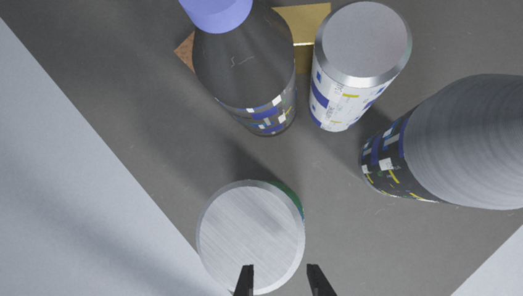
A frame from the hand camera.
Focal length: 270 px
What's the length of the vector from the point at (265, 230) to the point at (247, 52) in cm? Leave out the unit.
10
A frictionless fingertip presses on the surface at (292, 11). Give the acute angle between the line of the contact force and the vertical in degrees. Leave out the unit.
0
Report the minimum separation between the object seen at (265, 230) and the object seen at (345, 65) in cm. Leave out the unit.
7
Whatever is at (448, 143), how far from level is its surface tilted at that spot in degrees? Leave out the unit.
64
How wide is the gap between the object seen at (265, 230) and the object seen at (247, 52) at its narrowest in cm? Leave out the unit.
5
